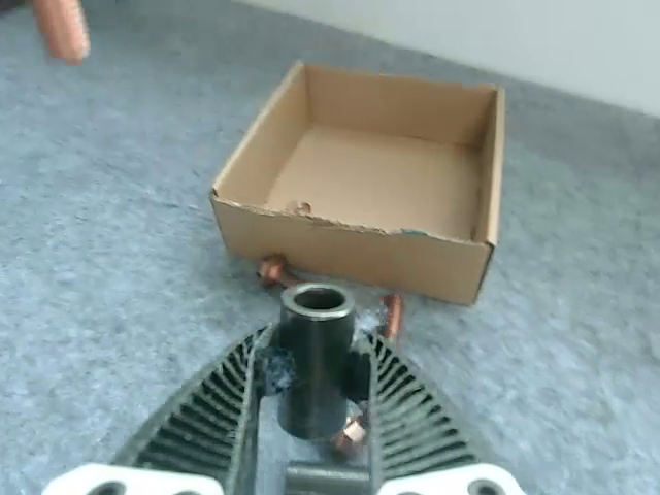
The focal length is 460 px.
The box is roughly 15.2 cm across.
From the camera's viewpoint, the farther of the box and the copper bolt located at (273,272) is the box.
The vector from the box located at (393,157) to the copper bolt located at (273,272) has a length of 14.4 cm.
